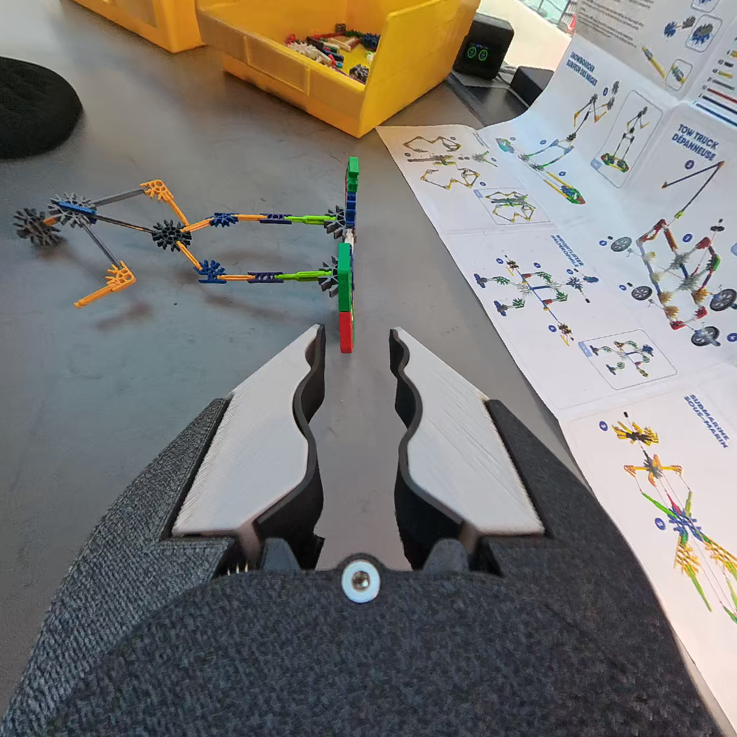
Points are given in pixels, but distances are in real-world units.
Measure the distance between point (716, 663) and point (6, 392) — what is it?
1.275 feet

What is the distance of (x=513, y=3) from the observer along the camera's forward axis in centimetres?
394.1

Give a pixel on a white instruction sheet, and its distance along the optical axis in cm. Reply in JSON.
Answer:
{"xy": [610, 270], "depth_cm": 32.6}

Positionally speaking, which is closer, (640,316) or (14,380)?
(14,380)

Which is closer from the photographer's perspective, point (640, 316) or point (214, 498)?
point (214, 498)

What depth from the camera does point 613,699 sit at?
0.137ft

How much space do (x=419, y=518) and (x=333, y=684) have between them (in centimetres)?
3.5

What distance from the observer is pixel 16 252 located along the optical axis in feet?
0.70

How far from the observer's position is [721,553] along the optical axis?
0.21m

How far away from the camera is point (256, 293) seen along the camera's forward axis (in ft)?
0.77

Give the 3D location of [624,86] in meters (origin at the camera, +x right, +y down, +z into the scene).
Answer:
(0.243, -0.267, 0.324)

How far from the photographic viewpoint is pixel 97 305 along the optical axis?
20.5 cm

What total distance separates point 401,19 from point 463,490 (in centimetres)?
40.1

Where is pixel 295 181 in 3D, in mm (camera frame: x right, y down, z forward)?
(-68, -173, 309)

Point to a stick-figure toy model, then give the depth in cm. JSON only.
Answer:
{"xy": [173, 236], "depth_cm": 22.0}

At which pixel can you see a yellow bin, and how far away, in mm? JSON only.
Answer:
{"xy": [376, 84], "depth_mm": 324}

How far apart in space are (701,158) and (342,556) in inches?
15.74

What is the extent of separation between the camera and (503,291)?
0.29 m

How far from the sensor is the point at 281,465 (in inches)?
2.96

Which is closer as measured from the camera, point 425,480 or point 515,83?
point 425,480
